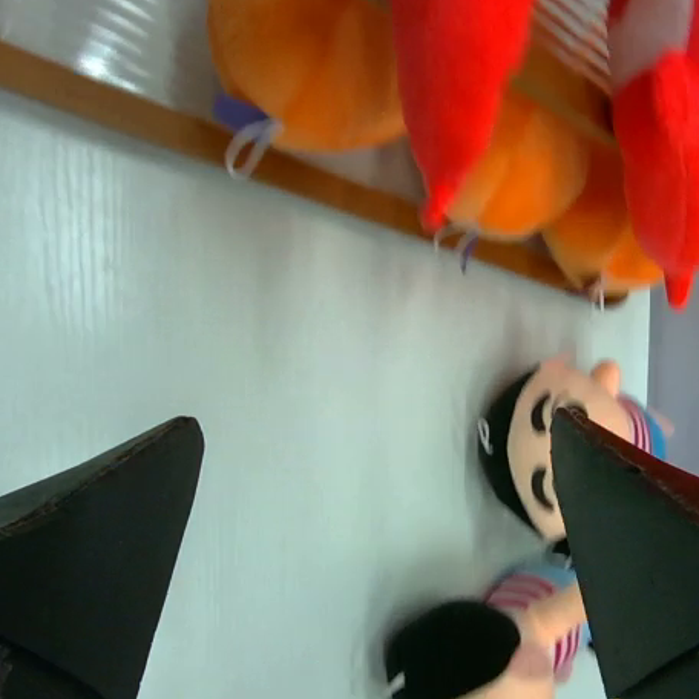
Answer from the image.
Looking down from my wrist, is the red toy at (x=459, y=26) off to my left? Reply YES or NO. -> NO
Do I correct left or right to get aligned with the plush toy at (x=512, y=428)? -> Right, that's it.
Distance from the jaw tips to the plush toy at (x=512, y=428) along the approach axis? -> 15.2 centimeters in the pointing direction.
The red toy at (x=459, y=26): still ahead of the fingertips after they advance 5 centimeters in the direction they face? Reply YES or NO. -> YES
